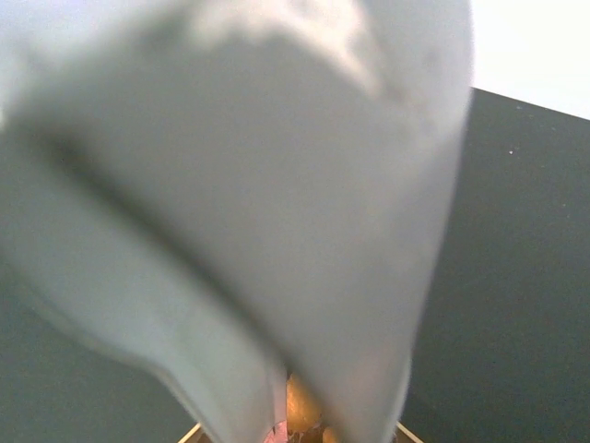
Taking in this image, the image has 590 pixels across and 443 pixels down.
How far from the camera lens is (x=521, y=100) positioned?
1.739 feet

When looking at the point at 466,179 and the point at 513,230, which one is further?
the point at 466,179

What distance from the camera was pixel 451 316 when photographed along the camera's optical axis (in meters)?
0.315

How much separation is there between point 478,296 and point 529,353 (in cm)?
5.5

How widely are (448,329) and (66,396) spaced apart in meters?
0.306

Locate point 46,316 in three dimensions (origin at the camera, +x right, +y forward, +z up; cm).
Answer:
(-23.5, 37.5, -9.0)

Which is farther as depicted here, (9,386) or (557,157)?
(557,157)

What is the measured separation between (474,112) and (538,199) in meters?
0.168

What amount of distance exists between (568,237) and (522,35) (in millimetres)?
279

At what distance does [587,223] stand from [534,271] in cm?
8.1

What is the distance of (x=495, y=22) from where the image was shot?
19.63 inches

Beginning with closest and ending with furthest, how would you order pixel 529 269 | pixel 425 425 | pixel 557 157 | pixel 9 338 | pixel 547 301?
1. pixel 425 425
2. pixel 547 301
3. pixel 529 269
4. pixel 9 338
5. pixel 557 157

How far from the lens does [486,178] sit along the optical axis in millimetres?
418

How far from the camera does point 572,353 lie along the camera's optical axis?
0.281m

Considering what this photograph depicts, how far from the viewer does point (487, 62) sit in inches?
21.05

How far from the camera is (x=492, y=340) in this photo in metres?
0.297

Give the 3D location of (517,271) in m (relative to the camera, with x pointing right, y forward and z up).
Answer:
(0.188, 0.334, -0.042)

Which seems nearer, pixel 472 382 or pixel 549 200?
pixel 472 382

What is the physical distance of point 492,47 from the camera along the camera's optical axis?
519 millimetres

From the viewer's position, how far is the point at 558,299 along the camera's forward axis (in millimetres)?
311

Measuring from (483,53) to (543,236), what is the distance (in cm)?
29.8

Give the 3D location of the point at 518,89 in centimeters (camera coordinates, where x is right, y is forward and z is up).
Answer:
(29.7, 52.6, 17.4)

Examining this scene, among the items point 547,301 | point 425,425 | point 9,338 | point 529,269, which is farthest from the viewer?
point 9,338
